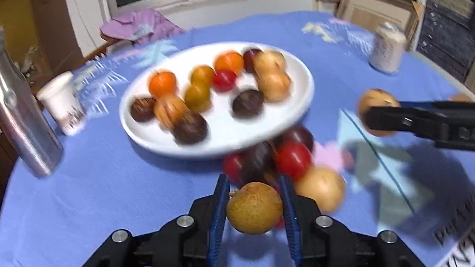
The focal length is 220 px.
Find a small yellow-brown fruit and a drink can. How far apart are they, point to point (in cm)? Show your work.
Small yellow-brown fruit: pixel (254, 208), depth ≈ 9.9 cm
Drink can: pixel (387, 47), depth ≈ 32.1 cm
Offset in the image plane ≈ 30.6 cm
Depth offset = 32.1 − 9.9 = 22.2 cm
Straight-line distance = √(offset in the image plane² + depth offset²) = √(30.6² + 22.2²) = 37.8 cm
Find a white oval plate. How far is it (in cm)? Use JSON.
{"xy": [292, 114], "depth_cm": 21.0}
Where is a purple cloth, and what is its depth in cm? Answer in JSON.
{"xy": [137, 24], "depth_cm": 88.6}
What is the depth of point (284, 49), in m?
0.423
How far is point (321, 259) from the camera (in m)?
0.062
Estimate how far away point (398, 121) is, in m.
0.129
